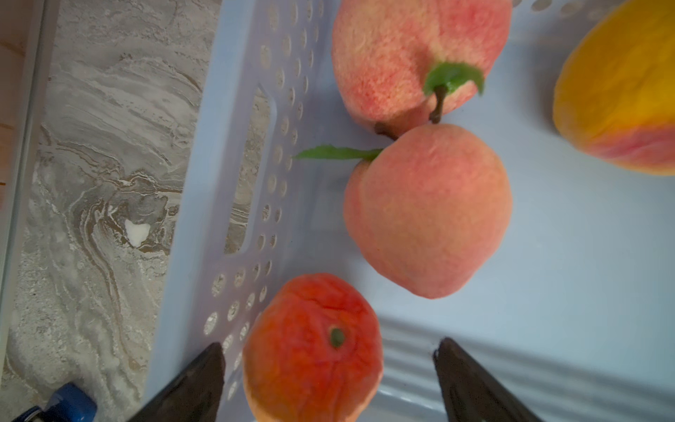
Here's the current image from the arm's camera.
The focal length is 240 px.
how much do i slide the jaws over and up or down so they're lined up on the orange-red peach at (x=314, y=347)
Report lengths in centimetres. left by 0.7, up by 0.6
